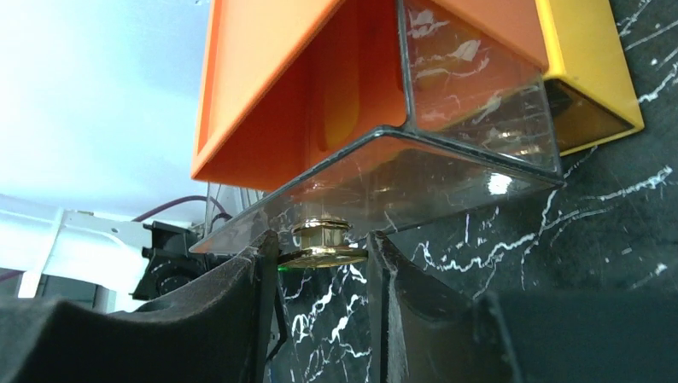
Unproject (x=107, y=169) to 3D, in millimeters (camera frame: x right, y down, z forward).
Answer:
(-409, -39, 652)

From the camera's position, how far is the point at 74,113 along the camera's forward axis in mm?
569

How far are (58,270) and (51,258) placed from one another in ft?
0.048

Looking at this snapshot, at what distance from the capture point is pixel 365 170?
0.363ft

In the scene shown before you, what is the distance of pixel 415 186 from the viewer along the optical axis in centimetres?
12.5

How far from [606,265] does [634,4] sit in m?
0.118

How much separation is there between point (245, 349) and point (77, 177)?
713mm

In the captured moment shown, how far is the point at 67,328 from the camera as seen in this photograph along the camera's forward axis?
3.6cm

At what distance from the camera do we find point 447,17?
0.105m

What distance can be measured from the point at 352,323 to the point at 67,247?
0.895 ft

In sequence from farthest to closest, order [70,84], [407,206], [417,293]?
1. [70,84]
2. [407,206]
3. [417,293]

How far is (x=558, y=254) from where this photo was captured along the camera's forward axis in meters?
0.176

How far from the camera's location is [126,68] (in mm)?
546

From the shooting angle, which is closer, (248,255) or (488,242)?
(248,255)

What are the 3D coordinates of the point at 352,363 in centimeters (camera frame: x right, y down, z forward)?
(1.1, 13.9, 29.7)

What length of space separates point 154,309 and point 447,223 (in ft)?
0.644

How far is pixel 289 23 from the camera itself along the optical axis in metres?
0.120

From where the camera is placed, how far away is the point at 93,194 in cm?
68.2

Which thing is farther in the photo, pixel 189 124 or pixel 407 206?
pixel 189 124

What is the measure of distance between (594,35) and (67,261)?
17.08 inches

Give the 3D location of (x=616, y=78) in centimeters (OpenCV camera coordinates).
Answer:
(11.3, -4.6, 14.9)

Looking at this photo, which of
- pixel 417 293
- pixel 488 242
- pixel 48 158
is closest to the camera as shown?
pixel 417 293

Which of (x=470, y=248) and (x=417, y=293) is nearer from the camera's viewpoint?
(x=417, y=293)
